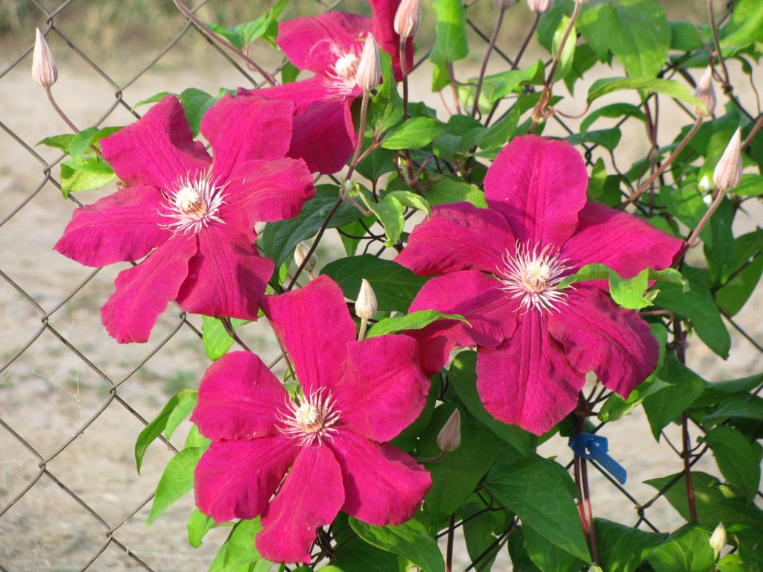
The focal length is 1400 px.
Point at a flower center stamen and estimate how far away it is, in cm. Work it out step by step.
Position in the image: (534, 277)
Endpoints: (507, 252), (565, 304)
Size in the image = sqrt((565 - 507)^2 + (304 - 252)^2) = 78 px
Actual size ≈ 3.5 cm
Distance from the camera = focal length * actual size / size in the image = 1400 * 3.5 / 78 = 62.8 cm
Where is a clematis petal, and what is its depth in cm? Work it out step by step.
Position in the image: (529, 377)
Endpoints: (519, 317), (538, 433)
Size in the image = sqrt((538 - 519)^2 + (433 - 317)^2) = 118 px
Actual size ≈ 5.0 cm
Distance from the camera = focal length * actual size / size in the image = 1400 * 5.0 / 118 = 59.3 cm
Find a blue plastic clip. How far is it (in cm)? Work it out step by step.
Position in the image: (597, 453)
Endpoints: (574, 435), (627, 477)
Size in the image = sqrt((627 - 574)^2 + (477 - 435)^2) = 68 px
Actual size ≈ 3.4 cm
Distance from the camera = focal length * actual size / size in the image = 1400 * 3.4 / 68 = 70.0 cm
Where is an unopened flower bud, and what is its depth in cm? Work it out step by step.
Position in the image: (729, 164)
Endpoints: (722, 191), (740, 127)
Size in the image = sqrt((740 - 722)^2 + (191 - 127)^2) = 66 px
Actual size ≈ 2.9 cm
Distance from the camera = focal length * actual size / size in the image = 1400 * 2.9 / 66 = 61.5 cm
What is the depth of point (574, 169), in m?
0.638
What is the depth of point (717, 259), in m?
0.770
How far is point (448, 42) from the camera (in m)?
0.732
